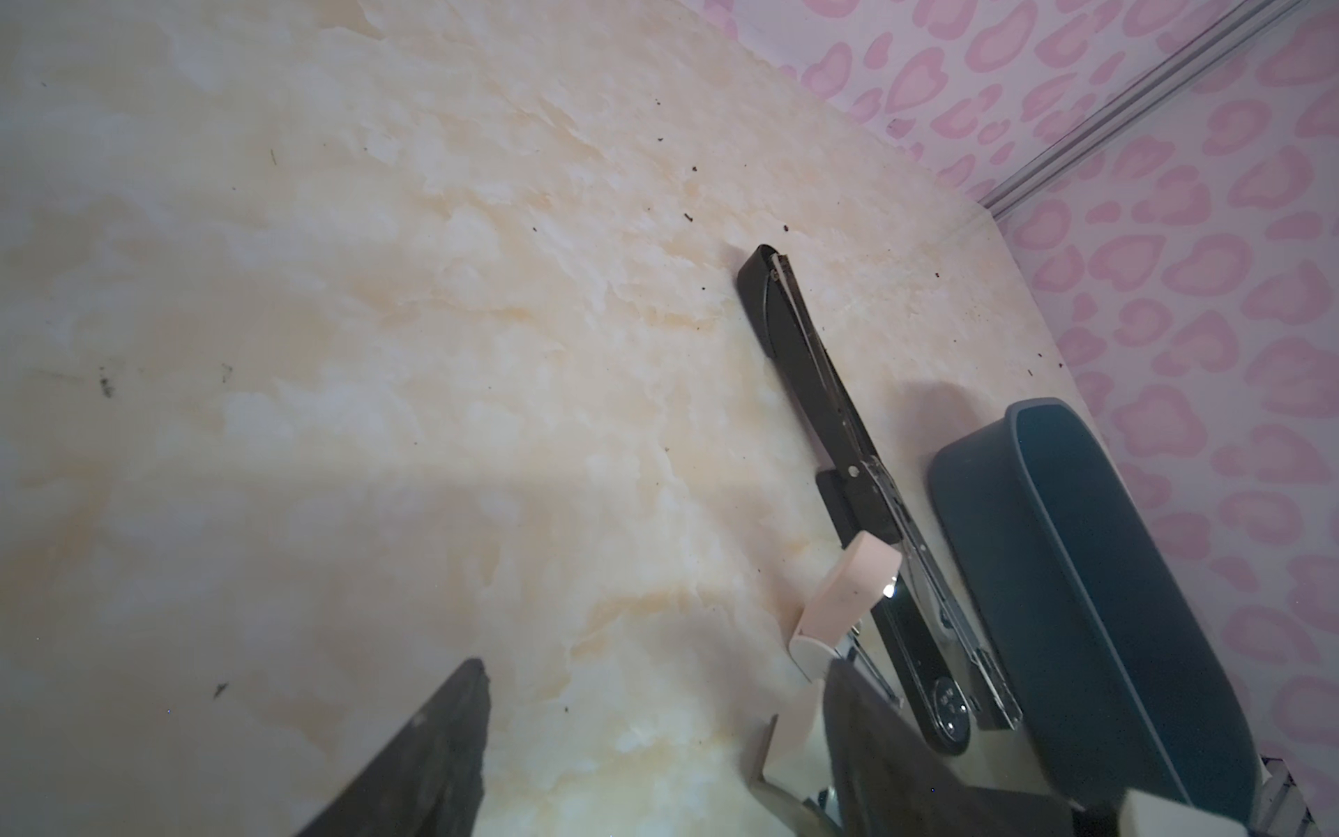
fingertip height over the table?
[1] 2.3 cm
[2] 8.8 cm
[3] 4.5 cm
2
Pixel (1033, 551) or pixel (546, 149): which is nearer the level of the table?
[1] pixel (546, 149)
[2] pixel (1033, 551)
1
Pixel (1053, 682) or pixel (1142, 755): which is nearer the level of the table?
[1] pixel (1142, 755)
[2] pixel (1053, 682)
2
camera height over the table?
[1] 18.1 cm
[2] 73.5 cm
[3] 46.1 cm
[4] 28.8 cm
1
